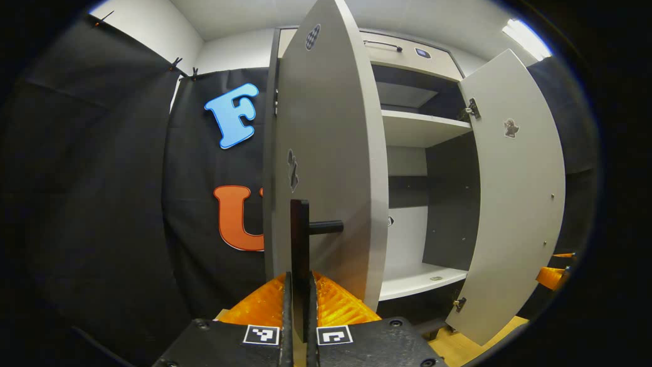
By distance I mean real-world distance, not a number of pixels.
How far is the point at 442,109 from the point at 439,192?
297 mm

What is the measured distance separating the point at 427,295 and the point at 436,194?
0.39 metres

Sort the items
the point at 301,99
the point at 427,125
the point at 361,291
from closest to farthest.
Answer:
the point at 361,291, the point at 301,99, the point at 427,125

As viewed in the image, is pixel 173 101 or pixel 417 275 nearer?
pixel 417 275

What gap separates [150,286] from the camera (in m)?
0.41

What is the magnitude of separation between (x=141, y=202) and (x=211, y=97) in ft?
1.93

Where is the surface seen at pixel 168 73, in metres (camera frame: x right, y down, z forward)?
(-0.648, -0.546, 0.522)

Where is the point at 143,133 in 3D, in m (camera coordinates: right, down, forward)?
(-0.632, -0.205, 0.462)

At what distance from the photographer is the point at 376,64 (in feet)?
1.21

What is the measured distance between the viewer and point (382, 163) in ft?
0.40

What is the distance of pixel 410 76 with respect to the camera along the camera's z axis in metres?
0.41

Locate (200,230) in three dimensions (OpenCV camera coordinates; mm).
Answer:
(-490, 212, 657)

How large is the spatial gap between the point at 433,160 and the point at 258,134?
2.176ft

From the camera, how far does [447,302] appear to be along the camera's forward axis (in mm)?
411

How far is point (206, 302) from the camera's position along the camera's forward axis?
2.092 ft

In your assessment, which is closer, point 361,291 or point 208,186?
point 361,291

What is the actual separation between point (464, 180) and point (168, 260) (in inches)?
41.07

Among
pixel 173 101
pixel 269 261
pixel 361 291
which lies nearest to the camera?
pixel 361 291

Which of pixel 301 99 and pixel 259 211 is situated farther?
pixel 259 211

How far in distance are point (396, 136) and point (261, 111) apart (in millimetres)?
560

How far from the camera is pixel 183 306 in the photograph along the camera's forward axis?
536 millimetres

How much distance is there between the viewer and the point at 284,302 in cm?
8.9

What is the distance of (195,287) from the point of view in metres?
0.63
